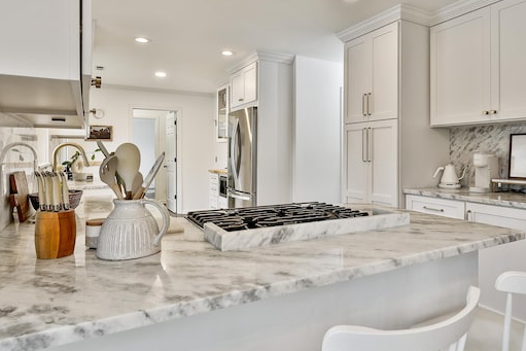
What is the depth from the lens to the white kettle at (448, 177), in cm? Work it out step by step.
Edges: (433, 175), (465, 175)
True span across the line of sight: about 26.6 cm
Span in pixels = 465 - 433 = 32 px
Focal length: about 360 px
Distance from the camera = focal length * true span / span in pixels = 360 * 26.6 / 32 = 299.2 cm
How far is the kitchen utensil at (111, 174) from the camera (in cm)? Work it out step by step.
Edges: (110, 155), (117, 198)
True span across the line of sight: about 12.1 cm
Span in pixels = sqrt((117 - 110)^2 + (198 - 155)^2) = 44 px
Distance from the camera = focal length * true span / span in pixels = 360 * 12.1 / 44 = 99.0 cm
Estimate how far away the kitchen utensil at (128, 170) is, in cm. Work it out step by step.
Edges: (126, 142), (132, 197)
True span across the line of sight: about 15.5 cm
Span in pixels = sqrt((132 - 126)^2 + (197 - 142)^2) = 55 px
Distance from the camera = focal length * true span / span in pixels = 360 * 15.5 / 55 = 101.5 cm
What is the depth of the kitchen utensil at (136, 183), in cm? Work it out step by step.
Edges: (140, 172), (128, 199)
True span across the line of sight: about 8.2 cm
Span in pixels = sqrt((140 - 128)^2 + (199 - 172)^2) = 30 px
Distance from the camera = focal length * true span / span in pixels = 360 * 8.2 / 30 = 98.4 cm
